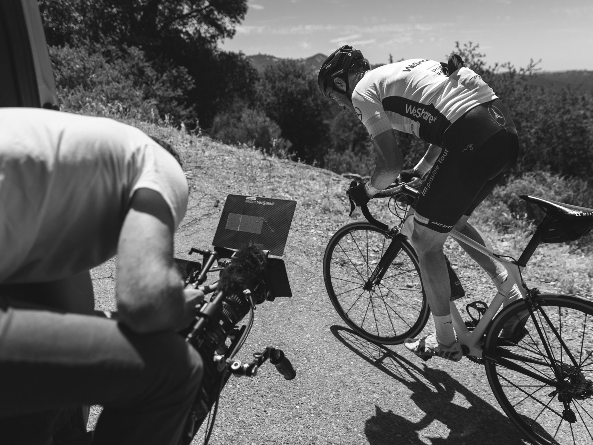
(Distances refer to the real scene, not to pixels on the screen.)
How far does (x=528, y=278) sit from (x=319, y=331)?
7.62ft

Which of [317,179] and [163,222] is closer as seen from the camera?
[163,222]

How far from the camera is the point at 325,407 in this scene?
2.61 metres

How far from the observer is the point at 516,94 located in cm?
1986

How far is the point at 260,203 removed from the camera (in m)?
2.30

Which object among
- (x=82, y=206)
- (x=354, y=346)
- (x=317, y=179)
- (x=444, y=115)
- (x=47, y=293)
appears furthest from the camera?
(x=317, y=179)

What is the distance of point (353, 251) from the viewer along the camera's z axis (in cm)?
450

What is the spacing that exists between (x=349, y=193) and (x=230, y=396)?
4.95ft

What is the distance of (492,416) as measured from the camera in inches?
105

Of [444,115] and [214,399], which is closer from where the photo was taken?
[214,399]

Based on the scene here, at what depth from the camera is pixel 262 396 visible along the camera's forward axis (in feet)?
8.68

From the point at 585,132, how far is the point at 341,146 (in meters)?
16.5

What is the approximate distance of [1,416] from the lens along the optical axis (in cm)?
144

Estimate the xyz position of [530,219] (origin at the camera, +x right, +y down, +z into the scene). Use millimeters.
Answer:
(4374, -51, 8281)

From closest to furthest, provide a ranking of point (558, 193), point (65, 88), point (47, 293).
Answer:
point (47, 293)
point (558, 193)
point (65, 88)

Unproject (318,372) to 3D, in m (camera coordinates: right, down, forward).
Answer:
(0.15, 1.00, 2.92)

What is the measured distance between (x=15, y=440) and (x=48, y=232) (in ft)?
3.20

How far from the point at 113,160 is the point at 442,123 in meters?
2.02

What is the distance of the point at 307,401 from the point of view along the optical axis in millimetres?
2641

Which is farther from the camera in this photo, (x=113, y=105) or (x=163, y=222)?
(x=113, y=105)

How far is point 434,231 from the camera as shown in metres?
2.65

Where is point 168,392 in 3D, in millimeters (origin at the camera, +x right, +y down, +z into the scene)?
(-385, 512, 1305)

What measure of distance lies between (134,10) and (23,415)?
2963cm
